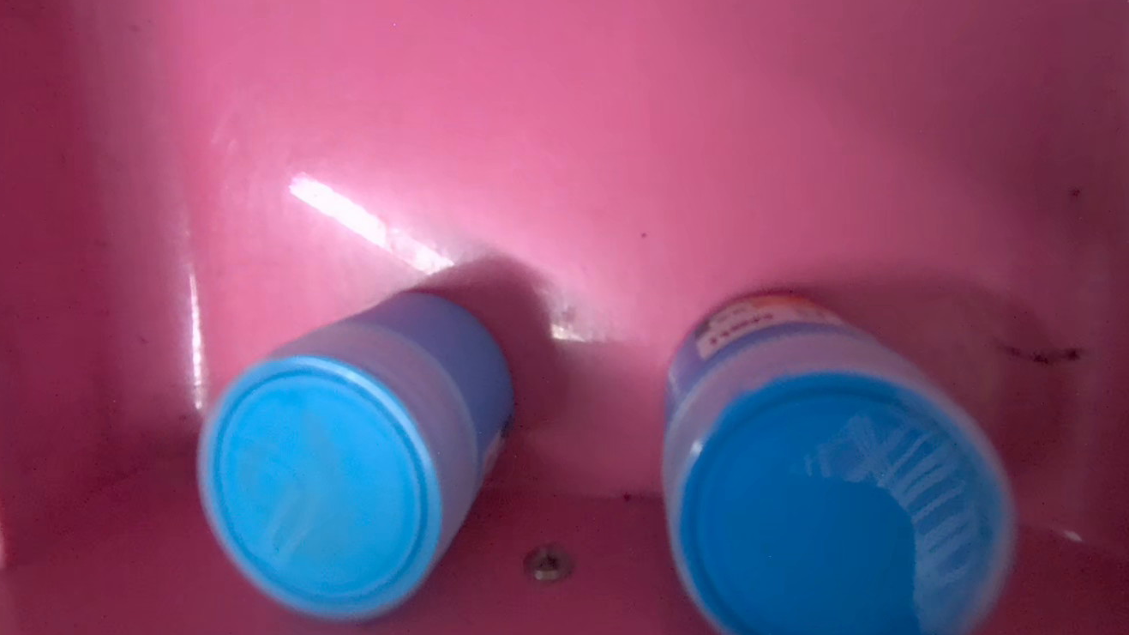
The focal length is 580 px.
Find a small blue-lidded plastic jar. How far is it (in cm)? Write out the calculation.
Pixel: (354, 438)
Edge pixels: (250, 369), (462, 520)
Size in the image = √((462 - 250)² + (520 - 369)²) = 260 px
Physical size ≈ 3.1 cm
Depth = focal length · physical size / size in the image = 580 · 3.1 / 260 = 6.9 cm
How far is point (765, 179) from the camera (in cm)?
8.7
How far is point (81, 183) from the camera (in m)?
0.092
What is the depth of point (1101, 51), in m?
0.078
